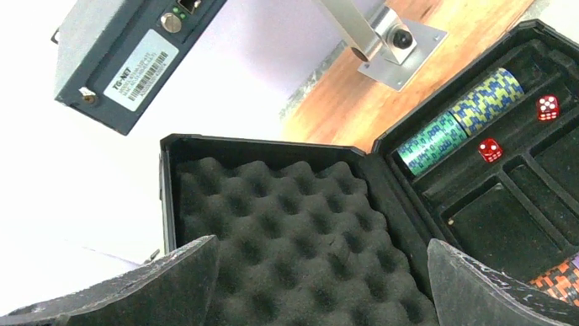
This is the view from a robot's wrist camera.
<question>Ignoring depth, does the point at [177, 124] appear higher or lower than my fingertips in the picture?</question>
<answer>Higher</answer>
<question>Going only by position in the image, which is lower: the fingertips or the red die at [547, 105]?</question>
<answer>The fingertips</answer>
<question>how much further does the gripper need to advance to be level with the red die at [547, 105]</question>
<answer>0.213 m</answer>
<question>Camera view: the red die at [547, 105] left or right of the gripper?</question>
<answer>Right</answer>
